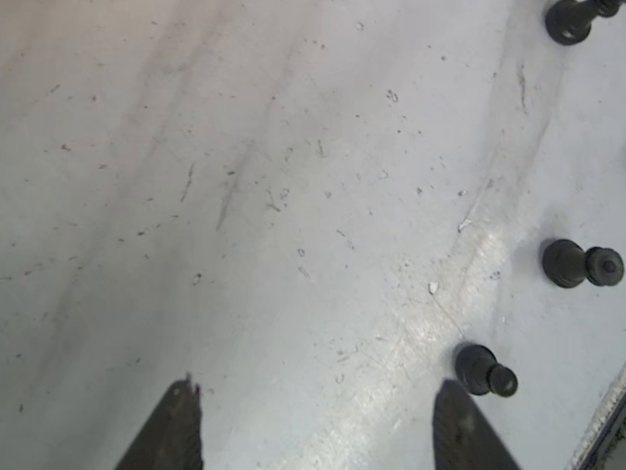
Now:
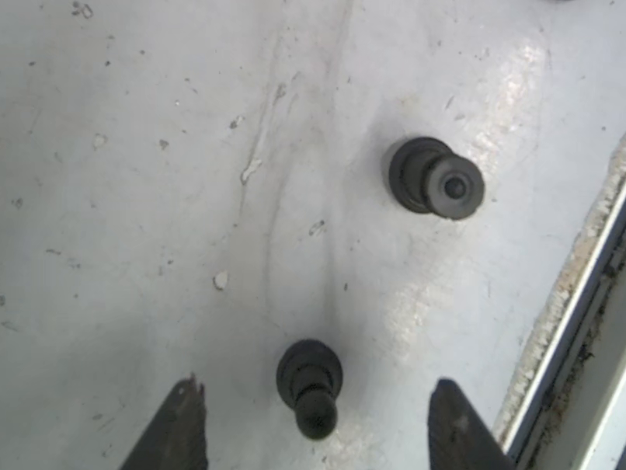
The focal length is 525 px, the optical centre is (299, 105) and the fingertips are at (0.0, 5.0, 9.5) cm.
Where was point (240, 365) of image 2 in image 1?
[432, 346]
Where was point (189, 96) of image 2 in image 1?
[439, 168]
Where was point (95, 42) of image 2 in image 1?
[394, 116]
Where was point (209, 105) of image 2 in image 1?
[449, 177]
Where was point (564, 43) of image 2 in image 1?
out of view
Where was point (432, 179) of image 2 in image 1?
[595, 258]
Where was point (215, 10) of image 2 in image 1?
[464, 123]
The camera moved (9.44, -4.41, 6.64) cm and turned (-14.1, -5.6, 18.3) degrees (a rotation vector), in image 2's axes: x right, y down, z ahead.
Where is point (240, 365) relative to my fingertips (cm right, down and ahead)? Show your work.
Same point in image 1: (432, 346)
Lens distortion: small
Without the rotation = (432, 346) rotated by (14.1, 5.6, -18.3) degrees = (524, 152)
Disparity in x = 524 - 240 = 284 px
Pixels from centre = 524 - 299 = 225 px
Depth = (focal length · move right - pixels from centre · move ahead) / disparity = (525 · 9.44 - 225 · 6.64) / 284 = (4956 - 1494) / 284 = 3462 / 284 = 12.2 cm
Right of the camera ≈ -1.4 cm
Down from the camera ≈ 5.7 cm
Offset = (right, down, depth) - fingertips = (-1.4, 5.7, 12.2) - (0.0, 5.0, 9.5) = (-1.4, 0.7, 2.7) cm
Between the fingers? no
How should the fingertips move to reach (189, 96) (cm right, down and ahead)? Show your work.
Same point in image 1: (439, 168)
Lens distortion: small
Without the rotation = (439, 168) rotated by (14.1, 5.6, -18.3) degrees = (489, -18)
Disparity in x = 489 - 189 = 300 px
Pixels from centre = 489 - 299 = 190 px
Depth = (focal length · move right - pixels from centre · move ahead) / disparity = (525 · 9.44 - 190 · 6.64) / 300 = (4956 - 1261.6) / 300 = 3694.4 / 300 = 12.3 cm
Right of the camera = (x - centre x) · depth / focal length = (189 - 299) · 12.3 / 525 = -2.6 cm
Down from the camera = (y - centre y) · depth / focal length = (96 - 105) · 12.3 / 525 = -0.2 cm
Offset = (right, down, depth) - fingertips = (-2.6, -0.2, 12.3) - (0.0, 5.0, 9.5) = (-2.6, -5.2, 2.8) cm
Between the fingers? no
